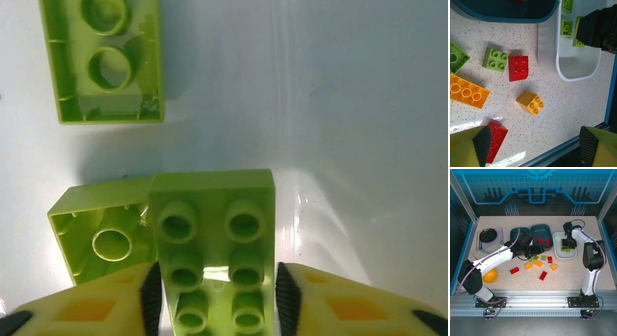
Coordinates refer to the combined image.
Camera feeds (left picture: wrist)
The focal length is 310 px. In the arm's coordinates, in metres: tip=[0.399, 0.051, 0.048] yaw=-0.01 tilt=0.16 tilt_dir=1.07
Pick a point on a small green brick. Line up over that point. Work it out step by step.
Small green brick: at (99, 241)
Spot straight below the gripper: (219, 279)
Error right in the image ≈ -0.038 m
Error up in the image ≈ 0.007 m
Image right, in the arm's axes = (cos(yaw), sin(yaw)) = (cos(-0.01), sin(-0.01)) = (1.000, -0.010)
Image up, in the arm's axes = (-sin(yaw), cos(yaw)) = (0.010, 1.000)
Move = error right × image right + error up × image up = -0.038 × (1.000, -0.010) + 0.007 × (0.010, 1.000) = (-0.038, 0.007) m
Target = tip + move = (0.399, 0.051) + (-0.038, 0.007) = (0.361, 0.058) m
Length of the move = √((-0.038)² + 0.007²) = 0.039 m
Lined up before moving (within 0.02 m)? 0.039 ≥ 0.02, so no
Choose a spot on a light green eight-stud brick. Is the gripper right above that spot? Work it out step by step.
Light green eight-stud brick: at (212, 233)
Spot straight below the gripper: (219, 279)
Error right in the image ≈ -0.002 m
Error up in the image ≈ 0.018 m
Image right, in the arm's axes = (cos(yaw), sin(yaw)) = (cos(-0.01), sin(-0.01)) = (1.000, -0.010)
Image up, in the arm's axes = (-sin(yaw), cos(yaw)) = (0.010, 1.000)
Move = error right × image right + error up × image up = -0.002 × (1.000, -0.010) + 0.018 × (0.010, 1.000) = (-0.002, 0.018) m
Target = tip + move = (0.399, 0.051) + (-0.002, 0.018) = (0.397, 0.069) m
Length of the move = √((-0.002)² + 0.018²) = 0.018 m
Lined up (within 0.02 m)? 0.018 < 0.02, so yes
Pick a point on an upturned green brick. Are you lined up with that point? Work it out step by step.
Upturned green brick: at (104, 47)
Spot straight below the gripper: (219, 279)
Error right in the image ≈ -0.031 m
Error up in the image ≈ 0.067 m
Image right, in the arm's axes = (cos(yaw), sin(yaw)) = (cos(-0.01), sin(-0.01)) = (1.000, -0.010)
Image up, in the arm's axes = (-sin(yaw), cos(yaw)) = (0.010, 1.000)
Move = error right × image right + error up × image up = -0.031 × (1.000, -0.010) + 0.067 × (0.010, 1.000) = (-0.030, 0.067) m
Target = tip + move = (0.399, 0.051) + (-0.030, 0.067) = (0.369, 0.118) m
Length of the move = √((-0.030)² + 0.067²) = 0.073 m
Lined up (within 0.02 m)? 0.073 ≥ 0.02, so no
